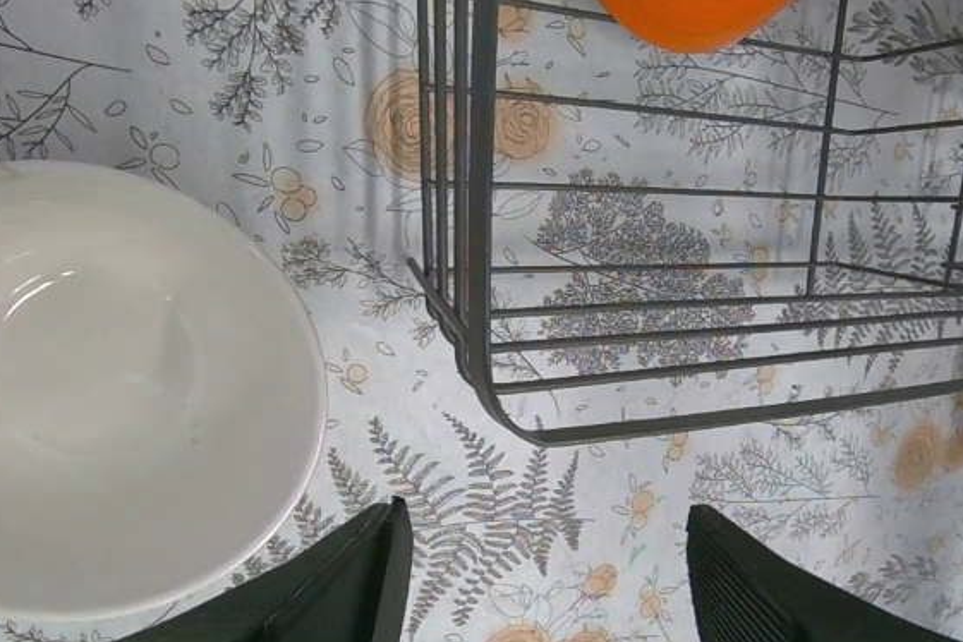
- remaining end effector advance to the dish rack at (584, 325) (mm): 156
- sideways alignment to the dish rack (mm): 15 to the right
